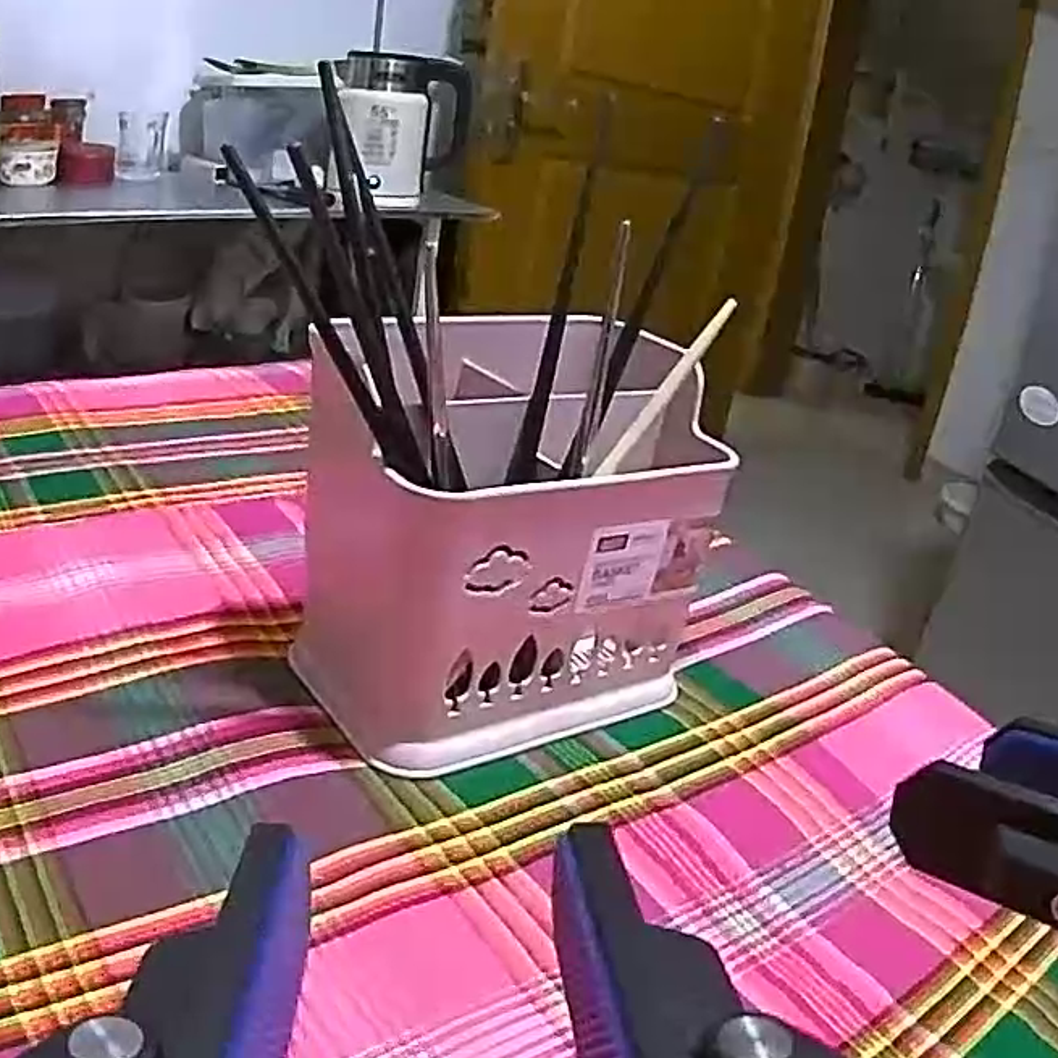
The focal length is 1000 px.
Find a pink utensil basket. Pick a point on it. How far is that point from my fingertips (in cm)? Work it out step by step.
Where the fingertips would meet: at (438, 854), depth ≈ 13.1 cm
Pink utensil basket: at (472, 627), depth ≈ 33.8 cm
Ahead = object depth - fingertip depth = 33.8 - 13.1 = 20.7 cm
Right of the fingertips ≈ 1.1 cm
Down from the fingertips ≈ -2.4 cm
Total distance = √(ahead² + right² + down²) = √(20.7² + 1.1² + (-2.4)²) = 20.9 cm
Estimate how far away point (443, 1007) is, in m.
0.266
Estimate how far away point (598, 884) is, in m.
0.104
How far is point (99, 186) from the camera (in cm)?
139.0
